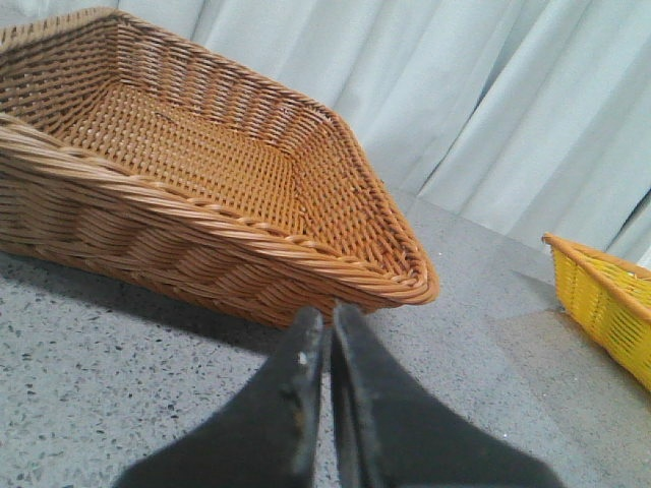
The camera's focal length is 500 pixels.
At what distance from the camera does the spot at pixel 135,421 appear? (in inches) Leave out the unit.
7.0
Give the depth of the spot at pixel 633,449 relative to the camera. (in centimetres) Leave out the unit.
35.0
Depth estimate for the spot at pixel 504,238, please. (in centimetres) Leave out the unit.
72.4
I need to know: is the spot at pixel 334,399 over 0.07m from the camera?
yes
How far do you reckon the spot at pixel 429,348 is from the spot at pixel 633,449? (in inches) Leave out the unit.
6.4
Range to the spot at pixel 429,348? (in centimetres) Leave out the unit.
33.2
